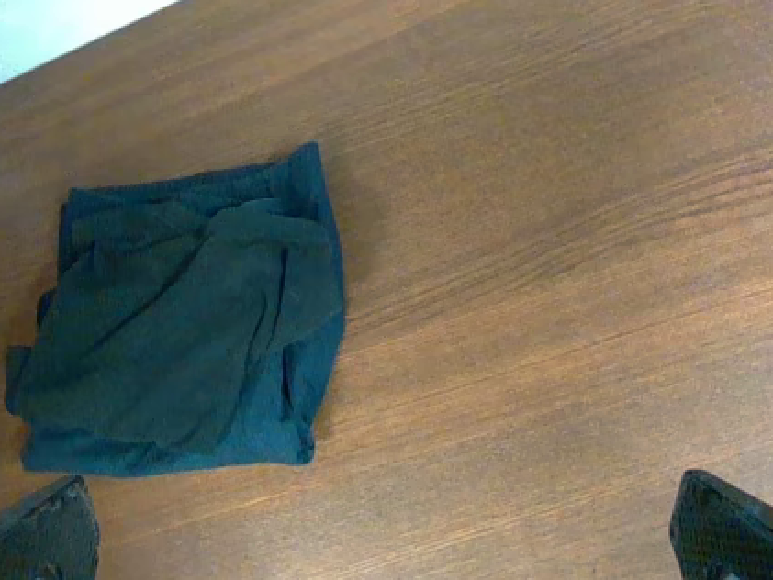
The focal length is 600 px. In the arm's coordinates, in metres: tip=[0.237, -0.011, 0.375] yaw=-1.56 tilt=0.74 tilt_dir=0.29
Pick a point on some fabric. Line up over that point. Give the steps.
Fabric: at (169, 377)
Where the gripper would land: (506, 458)
Error right in the picture ≈ -0.242 m
Error up in the picture ≈ 0.057 m
Picture right, in the arm's axes = (cos(yaw), sin(yaw)) = (cos(-1.56), sin(-1.56)) = (0.011, -1.000)
Picture up, in the arm's axes = (-sin(yaw), cos(yaw)) = (1.000, 0.011)
Move = error right × picture right + error up × picture up = -0.242 × (0.011, -1.000) + 0.057 × (1.000, 0.011) = (0.054, 0.243) m
New position = tip + move = (0.237, -0.011) + (0.054, 0.243) = (0.291, 0.232) m
Distance to move = √(0.054² + 0.243²) = 0.249 m
Lined up before moving (within 0.02 m)? 0.249 ≥ 0.02, so no
